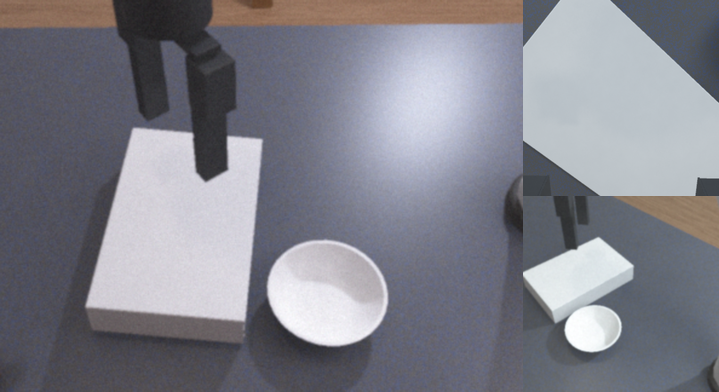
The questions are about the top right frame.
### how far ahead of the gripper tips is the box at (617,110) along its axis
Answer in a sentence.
Moving straight along its axis, the tool tip reaches the level of the box at (617,110) after 0.093 m.

